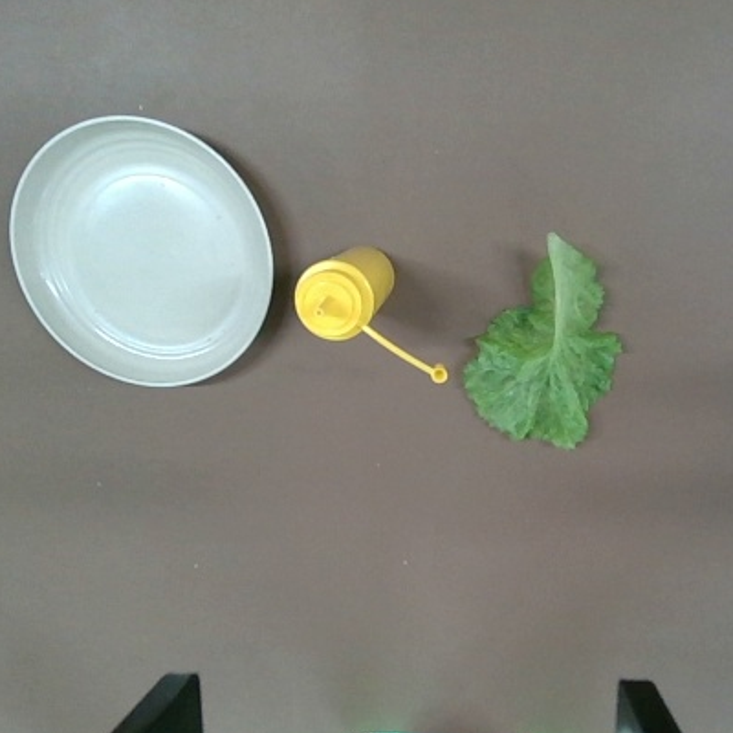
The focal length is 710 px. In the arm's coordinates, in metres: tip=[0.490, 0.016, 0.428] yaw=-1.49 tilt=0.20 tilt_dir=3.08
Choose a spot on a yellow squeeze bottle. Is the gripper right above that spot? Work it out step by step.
Yellow squeeze bottle: pixel (341, 292)
Spot straight below the gripper: (458, 344)
Offset right in the image ≈ -0.062 m
Offset up in the image ≈ 0.060 m
Image right, in the arm's axes = (cos(yaw), sin(yaw)) = (cos(-1.49), sin(-1.49)) = (0.081, -0.997)
Image up, in the arm's axes = (-sin(yaw), cos(yaw)) = (0.997, 0.081)
Move = offset right × image right + offset up × image up = -0.062 × (0.081, -0.997) + 0.060 × (0.997, 0.081) = (0.055, 0.067) m
Goal = tip + move = (0.490, 0.016) + (0.055, 0.067) = (0.545, 0.083) m
Distance to move = √(0.055² + 0.067²) = 0.087 m
Lined up (within 0.02 m)? 0.087 ≥ 0.02, so no
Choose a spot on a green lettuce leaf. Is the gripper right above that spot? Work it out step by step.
Green lettuce leaf: pixel (541, 369)
Spot straight below the gripper: (458, 344)
Offset right in the image ≈ 0.065 m
Offset up in the image ≈ -0.016 m
Image right, in the arm's axes = (cos(yaw), sin(yaw)) = (cos(-1.49), sin(-1.49)) = (0.081, -0.997)
Image up, in the arm's axes = (-sin(yaw), cos(yaw)) = (0.997, 0.081)
Move = offset right × image right + offset up × image up = 0.065 × (0.081, -0.997) + (-0.016) × (0.997, 0.081) = (-0.011, -0.066) m
Goal = tip + move = (0.490, 0.016) + (-0.011, -0.066) = (0.479, -0.050) m
Distance to move = √((-0.011)² + (-0.066)²) = 0.067 m
Lined up (within 0.02 m)? 0.067 ≥ 0.02, so no
